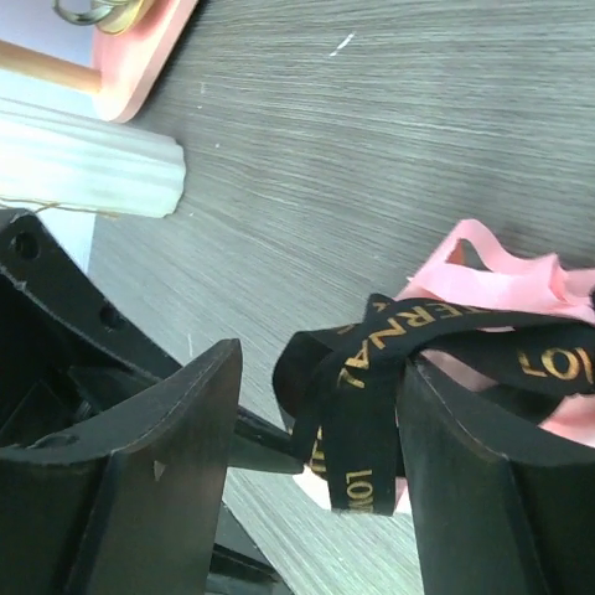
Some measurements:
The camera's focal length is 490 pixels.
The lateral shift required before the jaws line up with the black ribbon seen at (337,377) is 0.7 centimeters right.
